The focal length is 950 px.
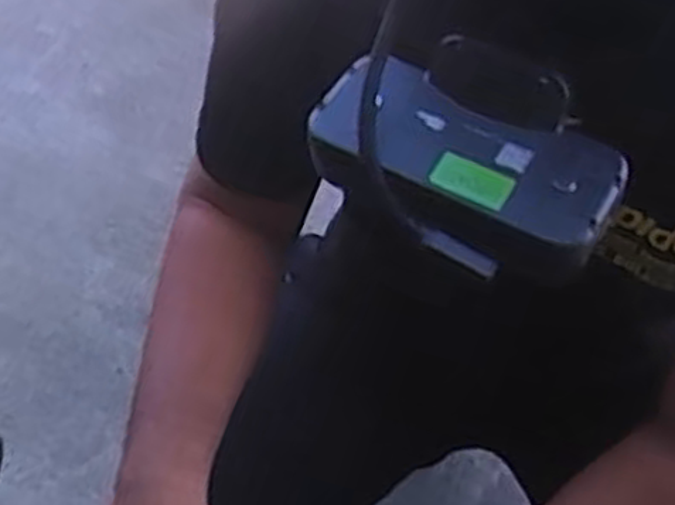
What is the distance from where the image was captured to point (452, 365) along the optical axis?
34.69 inches

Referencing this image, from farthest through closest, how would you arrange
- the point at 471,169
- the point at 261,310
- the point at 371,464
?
the point at 371,464, the point at 261,310, the point at 471,169

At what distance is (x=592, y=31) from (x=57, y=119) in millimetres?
1048

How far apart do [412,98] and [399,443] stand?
61.5 centimetres

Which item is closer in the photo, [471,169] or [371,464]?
[471,169]

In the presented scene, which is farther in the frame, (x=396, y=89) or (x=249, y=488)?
(x=249, y=488)

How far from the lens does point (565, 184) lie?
0.302 m

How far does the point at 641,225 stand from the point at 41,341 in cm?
85.4

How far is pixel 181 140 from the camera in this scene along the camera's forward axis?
4.547ft

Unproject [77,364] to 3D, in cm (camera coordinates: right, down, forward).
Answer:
(-31.6, 13.5, 118.3)

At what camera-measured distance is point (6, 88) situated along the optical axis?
1432mm

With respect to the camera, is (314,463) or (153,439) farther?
(314,463)

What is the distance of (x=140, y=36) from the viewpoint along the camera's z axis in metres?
1.507

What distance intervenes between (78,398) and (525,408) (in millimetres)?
568

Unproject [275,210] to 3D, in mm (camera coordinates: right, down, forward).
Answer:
(-46, -31, 704)

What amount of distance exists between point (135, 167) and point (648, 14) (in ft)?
3.217

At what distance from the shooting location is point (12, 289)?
1.235 meters

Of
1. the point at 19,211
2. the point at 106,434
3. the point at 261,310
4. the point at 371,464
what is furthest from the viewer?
the point at 19,211

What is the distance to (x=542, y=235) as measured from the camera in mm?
294

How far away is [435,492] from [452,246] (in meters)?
0.839

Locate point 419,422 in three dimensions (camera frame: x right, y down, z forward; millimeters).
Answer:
(77, 158, 893)

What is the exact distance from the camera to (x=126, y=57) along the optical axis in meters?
1.486

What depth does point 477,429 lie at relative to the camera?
0.875 meters
